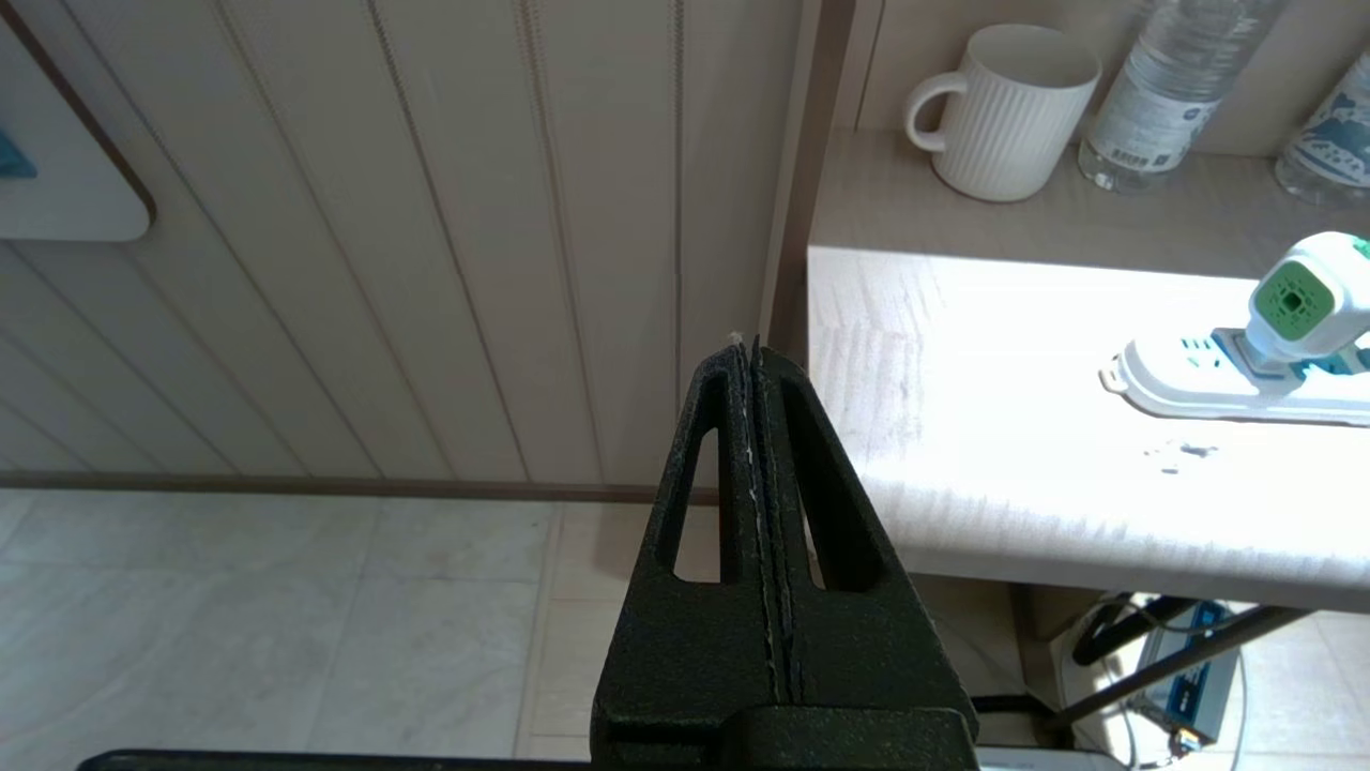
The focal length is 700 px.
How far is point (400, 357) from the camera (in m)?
0.966
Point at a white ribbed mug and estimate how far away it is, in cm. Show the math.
Position in the image: (1020, 87)
Edge pixels: (940, 74), (1067, 142)
Apparent span = √((1067 − 940)² + (142 − 74)²) = 144 px
True span ≈ 10.8 cm
Distance = focal length × true span / apparent span = 700 × 10.8 / 144 = 52.5 cm
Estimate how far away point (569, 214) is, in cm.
73.9
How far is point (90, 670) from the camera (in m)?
1.078
